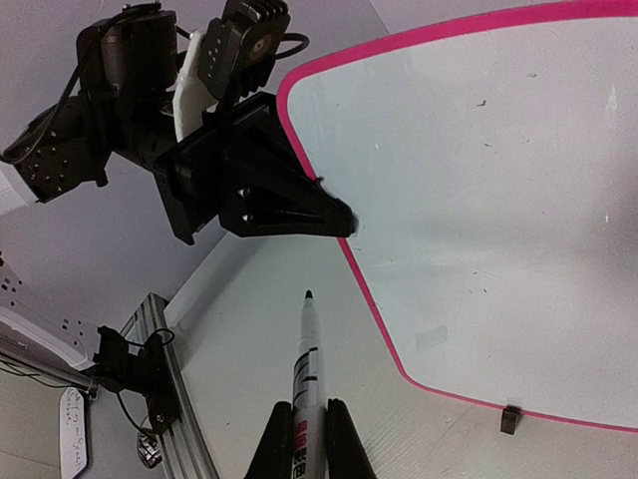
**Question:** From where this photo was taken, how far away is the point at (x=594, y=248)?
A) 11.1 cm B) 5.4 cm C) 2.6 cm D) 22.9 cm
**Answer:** A

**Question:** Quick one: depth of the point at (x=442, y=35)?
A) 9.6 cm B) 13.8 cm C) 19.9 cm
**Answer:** A

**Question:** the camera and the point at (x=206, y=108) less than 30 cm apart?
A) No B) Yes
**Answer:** B

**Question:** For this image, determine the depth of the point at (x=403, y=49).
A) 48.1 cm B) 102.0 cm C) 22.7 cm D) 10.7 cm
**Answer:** D

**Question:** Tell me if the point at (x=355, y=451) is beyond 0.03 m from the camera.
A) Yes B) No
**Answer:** A

